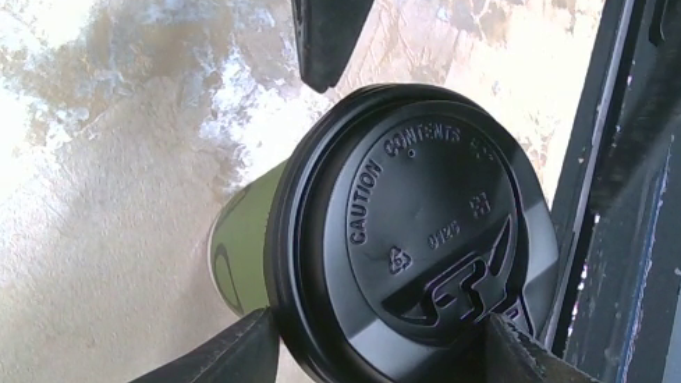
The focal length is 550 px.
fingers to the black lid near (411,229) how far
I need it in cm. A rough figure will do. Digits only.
3
